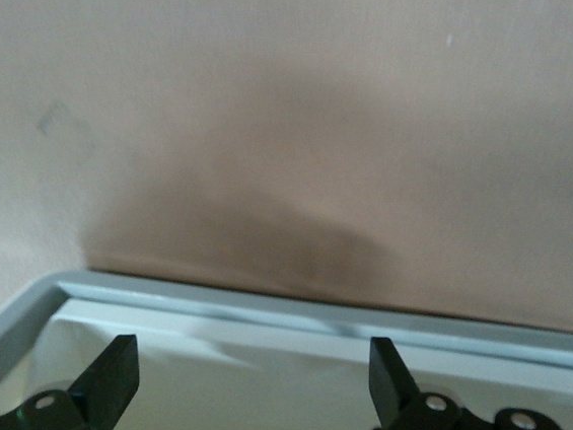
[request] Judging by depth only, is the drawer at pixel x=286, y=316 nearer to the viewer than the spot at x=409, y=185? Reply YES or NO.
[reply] NO.
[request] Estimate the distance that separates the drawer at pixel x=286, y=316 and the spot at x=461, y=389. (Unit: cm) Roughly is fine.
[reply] 8
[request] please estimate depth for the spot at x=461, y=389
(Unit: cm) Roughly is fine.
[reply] 16
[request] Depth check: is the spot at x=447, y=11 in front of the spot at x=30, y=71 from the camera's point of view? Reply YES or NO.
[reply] YES.
